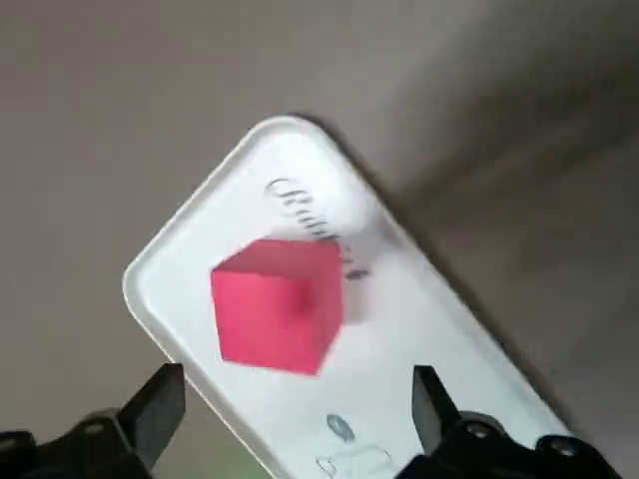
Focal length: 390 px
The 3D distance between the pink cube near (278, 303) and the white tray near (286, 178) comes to 83 mm.
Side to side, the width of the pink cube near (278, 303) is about 78 mm.
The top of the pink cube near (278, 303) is 60 mm above the tabletop.
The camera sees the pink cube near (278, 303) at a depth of 206 mm.
